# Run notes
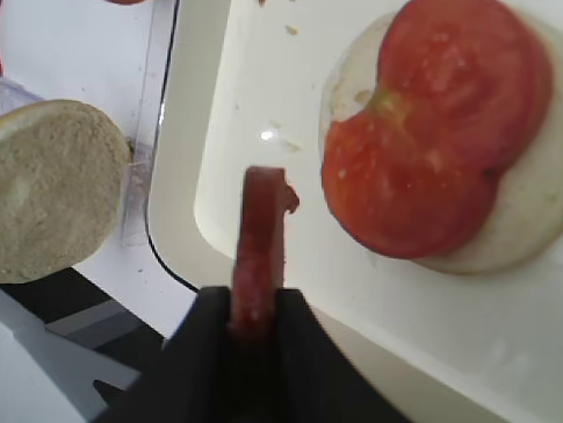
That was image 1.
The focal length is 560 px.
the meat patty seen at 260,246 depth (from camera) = 0.11m
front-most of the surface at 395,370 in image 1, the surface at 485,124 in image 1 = The surface at 485,124 in image 1
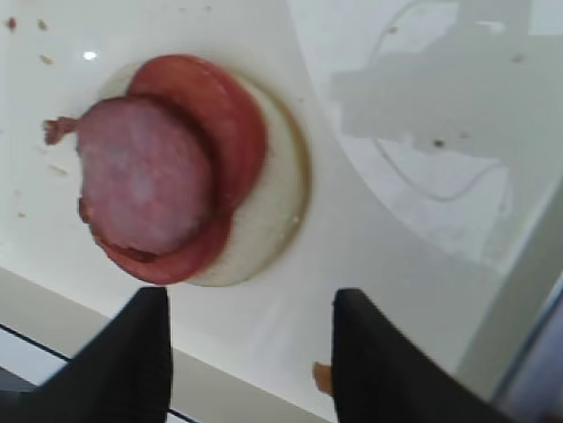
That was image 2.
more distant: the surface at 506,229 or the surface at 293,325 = The surface at 293,325
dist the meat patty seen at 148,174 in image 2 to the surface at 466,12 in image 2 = 0.11m
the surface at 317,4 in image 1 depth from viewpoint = 0.22m
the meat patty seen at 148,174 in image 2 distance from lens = 0.19m
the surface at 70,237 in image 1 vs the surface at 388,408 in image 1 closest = The surface at 388,408 in image 1
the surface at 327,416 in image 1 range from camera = 0.07m
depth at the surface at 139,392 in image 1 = 0.08m
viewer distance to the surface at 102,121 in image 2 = 0.19m
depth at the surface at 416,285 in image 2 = 0.21m
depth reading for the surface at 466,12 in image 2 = 0.17m
